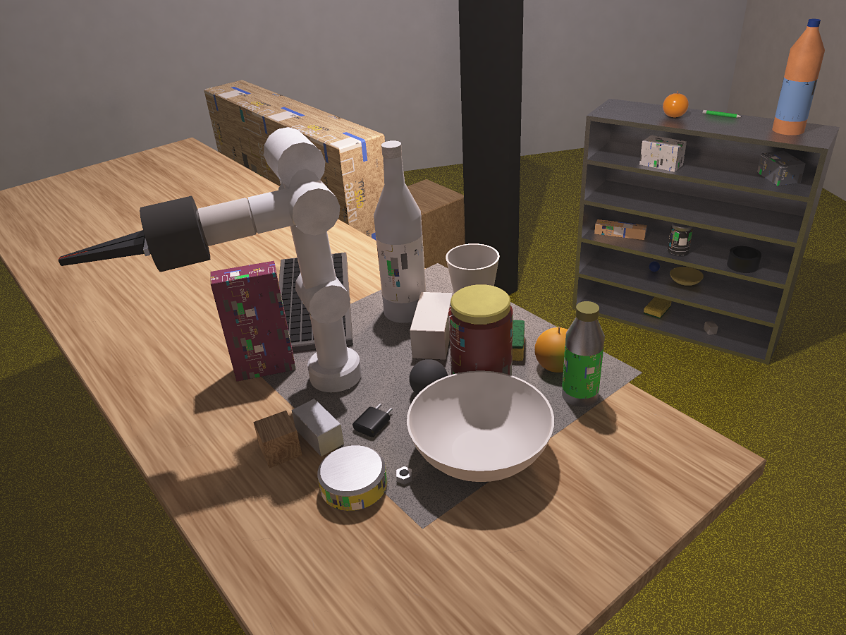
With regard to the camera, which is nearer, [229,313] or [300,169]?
[300,169]

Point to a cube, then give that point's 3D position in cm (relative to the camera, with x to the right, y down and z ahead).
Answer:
(278, 439), at (-18.8, 15.8, 90.4)

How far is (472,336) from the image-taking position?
0.940 m

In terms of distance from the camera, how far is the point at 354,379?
1.045 metres

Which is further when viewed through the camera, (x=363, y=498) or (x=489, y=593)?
(x=363, y=498)

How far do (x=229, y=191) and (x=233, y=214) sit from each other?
930mm

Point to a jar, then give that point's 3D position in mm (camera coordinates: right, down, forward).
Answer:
(481, 330), at (78, 17, 932)

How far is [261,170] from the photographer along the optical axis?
2.231m

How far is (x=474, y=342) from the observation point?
945mm

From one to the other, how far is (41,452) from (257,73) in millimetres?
2186

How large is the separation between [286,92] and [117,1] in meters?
0.871

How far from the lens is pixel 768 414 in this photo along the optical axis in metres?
2.185

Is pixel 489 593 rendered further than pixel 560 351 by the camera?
No

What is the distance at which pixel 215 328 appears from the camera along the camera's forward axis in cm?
120.6

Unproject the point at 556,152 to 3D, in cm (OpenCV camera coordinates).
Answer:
(79.0, -97.4, 411.2)

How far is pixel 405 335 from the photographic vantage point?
115.5 cm

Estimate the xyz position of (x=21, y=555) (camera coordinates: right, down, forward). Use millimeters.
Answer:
(-1097, 650, 1900)

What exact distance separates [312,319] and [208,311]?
1.137ft

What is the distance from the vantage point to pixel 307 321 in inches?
46.31
